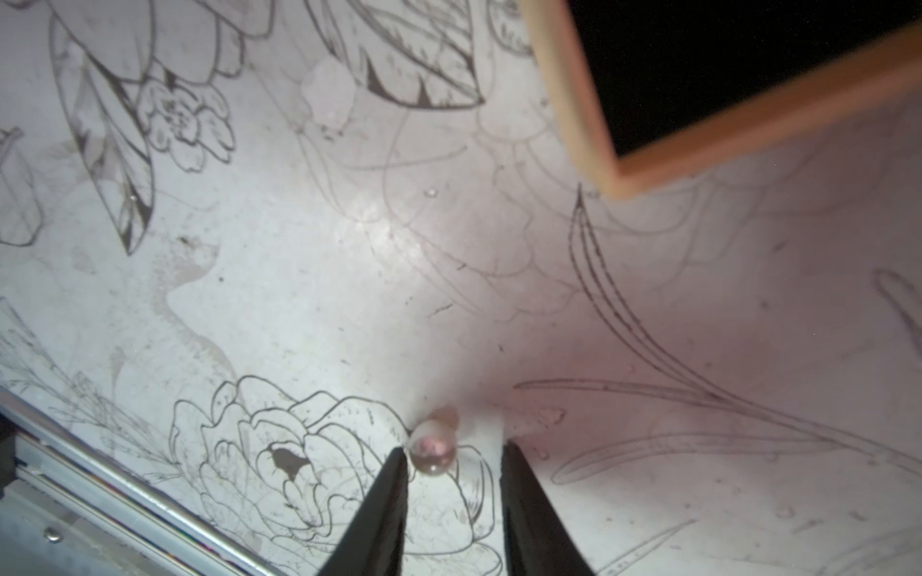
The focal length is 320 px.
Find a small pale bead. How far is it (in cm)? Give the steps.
Position in the image: (433, 445)
Endpoints: (414, 466), (452, 428)
Size in pixels = √((452 - 414)² + (466 - 428)²) = 54 px
Real size ≈ 1.5 cm
Distance = focal length · real size / size in pixels = 320 · 1.5 / 54 = 8.9 cm
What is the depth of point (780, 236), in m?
0.061
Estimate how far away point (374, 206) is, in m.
0.074
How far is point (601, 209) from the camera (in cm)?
6.5
